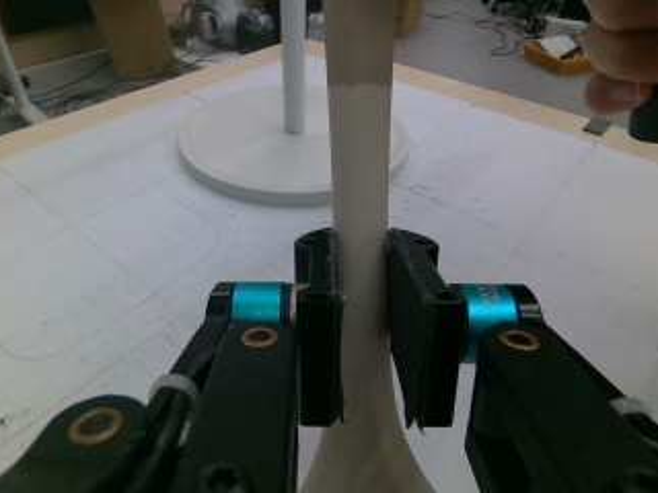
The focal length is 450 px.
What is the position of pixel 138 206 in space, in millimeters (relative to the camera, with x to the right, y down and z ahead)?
(-143, -30, 332)

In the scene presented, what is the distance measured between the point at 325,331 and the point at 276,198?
0.873 ft

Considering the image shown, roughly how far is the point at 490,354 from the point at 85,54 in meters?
2.825

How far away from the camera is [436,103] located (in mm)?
494

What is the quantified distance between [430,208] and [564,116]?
29.6 cm

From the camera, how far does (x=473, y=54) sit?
2.670 m

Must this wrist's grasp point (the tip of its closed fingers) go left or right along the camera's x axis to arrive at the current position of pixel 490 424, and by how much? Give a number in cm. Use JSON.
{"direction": "right", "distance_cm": 1.9}

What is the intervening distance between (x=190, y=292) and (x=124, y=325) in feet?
0.134

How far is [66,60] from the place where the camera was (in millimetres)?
2272

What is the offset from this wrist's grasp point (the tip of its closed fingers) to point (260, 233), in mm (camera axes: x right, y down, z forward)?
(-56, -17, 200)

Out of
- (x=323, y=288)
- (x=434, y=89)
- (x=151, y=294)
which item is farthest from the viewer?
(x=434, y=89)

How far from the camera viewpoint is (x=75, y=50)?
2.303m

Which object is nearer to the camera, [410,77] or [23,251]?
[23,251]

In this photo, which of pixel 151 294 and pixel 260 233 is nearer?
pixel 151 294

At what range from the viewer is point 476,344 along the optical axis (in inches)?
3.09

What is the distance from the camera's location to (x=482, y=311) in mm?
79

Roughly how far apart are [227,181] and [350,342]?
0.270 m

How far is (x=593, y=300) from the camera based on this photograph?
0.910ft

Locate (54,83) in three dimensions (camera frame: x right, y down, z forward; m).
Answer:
(-1.343, -0.800, 2.136)

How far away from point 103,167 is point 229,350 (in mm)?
359

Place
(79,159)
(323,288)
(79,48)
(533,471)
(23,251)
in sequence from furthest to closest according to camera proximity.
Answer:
(79,48) → (79,159) → (23,251) → (323,288) → (533,471)

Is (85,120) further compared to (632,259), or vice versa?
(85,120)

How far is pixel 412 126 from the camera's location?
1.479 ft

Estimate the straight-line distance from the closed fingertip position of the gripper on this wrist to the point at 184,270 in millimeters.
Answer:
196

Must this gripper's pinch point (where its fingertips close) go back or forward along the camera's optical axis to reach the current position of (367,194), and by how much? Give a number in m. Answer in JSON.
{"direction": "back", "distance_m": 0.024}

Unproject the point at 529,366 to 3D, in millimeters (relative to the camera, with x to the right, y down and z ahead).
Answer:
(29, 18, 66)

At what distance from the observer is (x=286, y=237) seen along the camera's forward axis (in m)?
0.311
